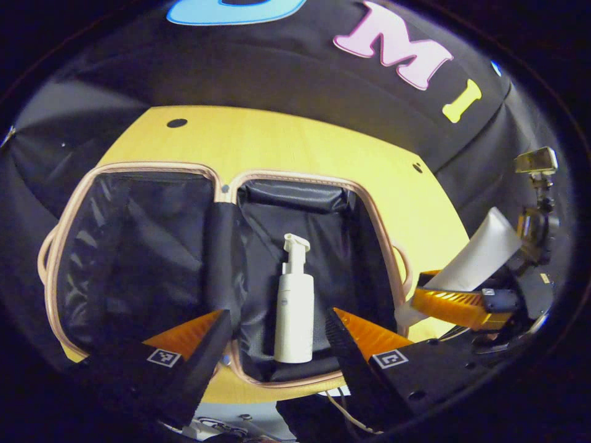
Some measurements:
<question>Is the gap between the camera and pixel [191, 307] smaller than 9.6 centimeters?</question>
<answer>no</answer>
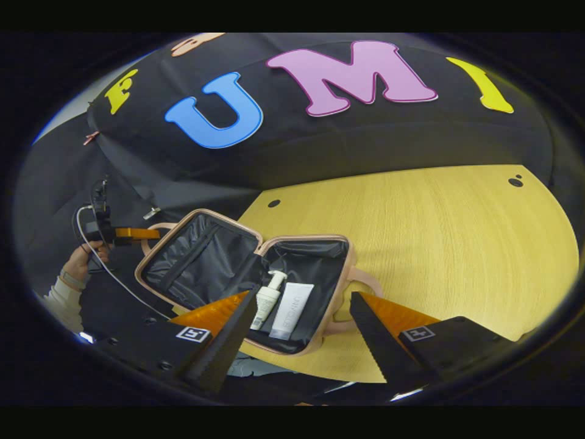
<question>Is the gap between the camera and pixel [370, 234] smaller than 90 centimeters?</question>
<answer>yes</answer>
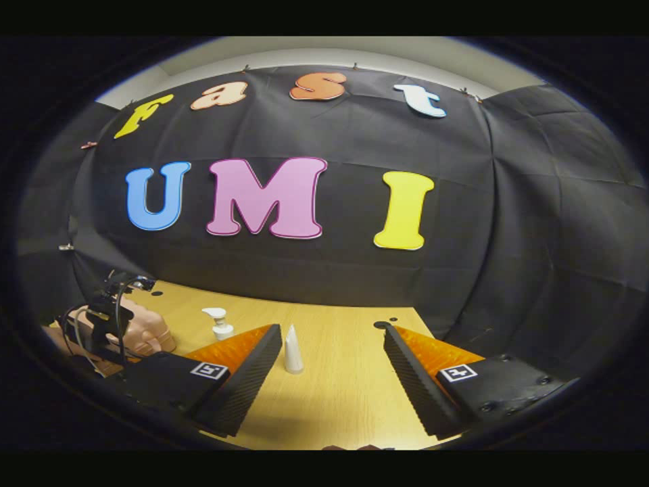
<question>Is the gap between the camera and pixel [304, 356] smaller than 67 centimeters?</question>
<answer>yes</answer>
